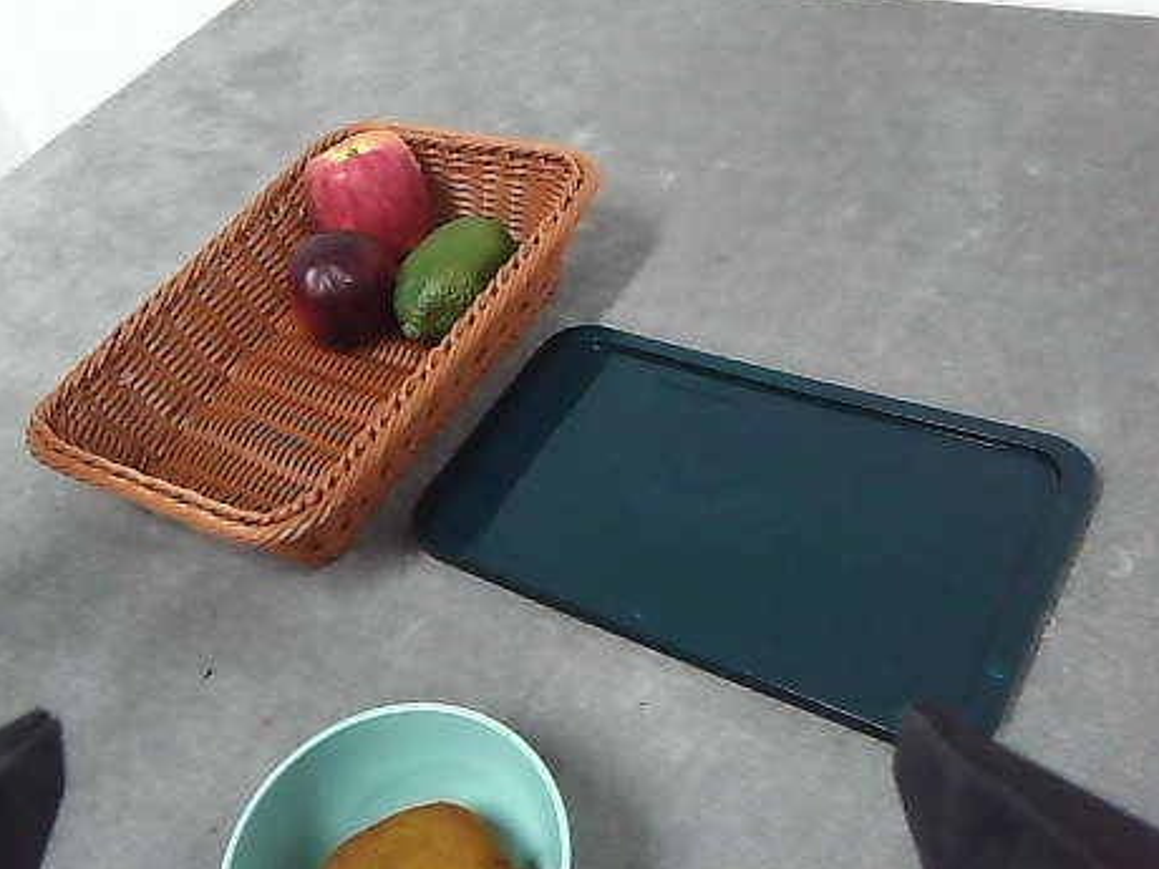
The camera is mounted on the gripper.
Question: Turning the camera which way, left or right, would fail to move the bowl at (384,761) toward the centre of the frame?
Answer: right

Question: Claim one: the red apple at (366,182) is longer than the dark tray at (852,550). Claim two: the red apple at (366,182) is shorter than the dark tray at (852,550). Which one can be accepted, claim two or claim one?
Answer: claim two

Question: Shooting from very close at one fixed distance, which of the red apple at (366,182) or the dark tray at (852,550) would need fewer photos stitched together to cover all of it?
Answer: the red apple

